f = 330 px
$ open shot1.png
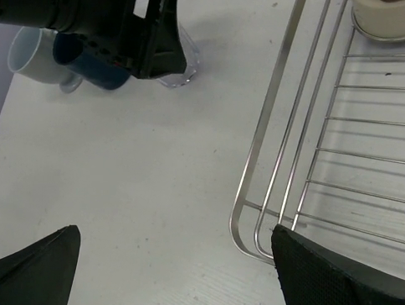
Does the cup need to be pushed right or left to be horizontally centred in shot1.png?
right

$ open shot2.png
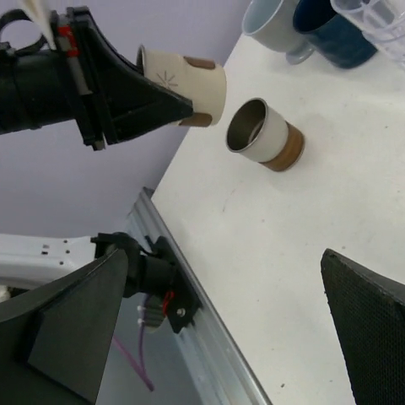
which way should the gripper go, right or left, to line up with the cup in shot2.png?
right

